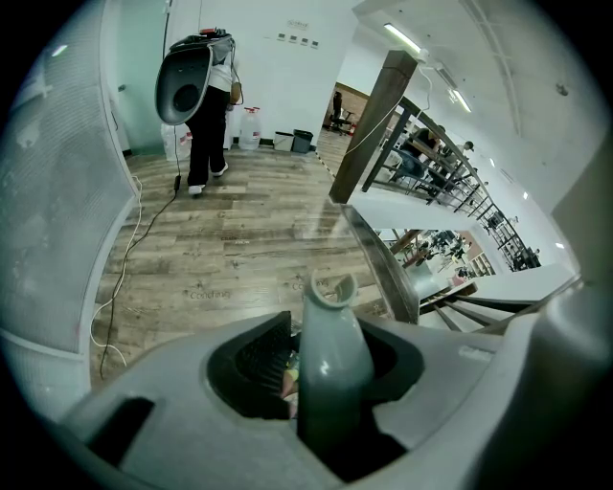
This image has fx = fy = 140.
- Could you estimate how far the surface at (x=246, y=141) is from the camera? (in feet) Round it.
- around 5 ft
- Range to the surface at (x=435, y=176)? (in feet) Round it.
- around 7 ft
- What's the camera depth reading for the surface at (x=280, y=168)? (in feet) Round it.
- around 5 ft
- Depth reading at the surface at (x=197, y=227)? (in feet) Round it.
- around 3 ft
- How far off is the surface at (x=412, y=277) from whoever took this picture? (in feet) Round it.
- around 13 ft
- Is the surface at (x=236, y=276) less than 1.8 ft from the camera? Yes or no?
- no
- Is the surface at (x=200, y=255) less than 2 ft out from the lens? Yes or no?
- no
